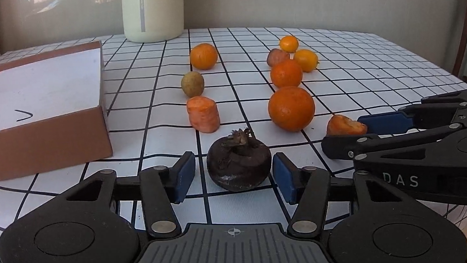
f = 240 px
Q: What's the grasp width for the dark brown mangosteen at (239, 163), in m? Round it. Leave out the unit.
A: 0.04
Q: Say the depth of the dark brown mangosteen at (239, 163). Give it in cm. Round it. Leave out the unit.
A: 14
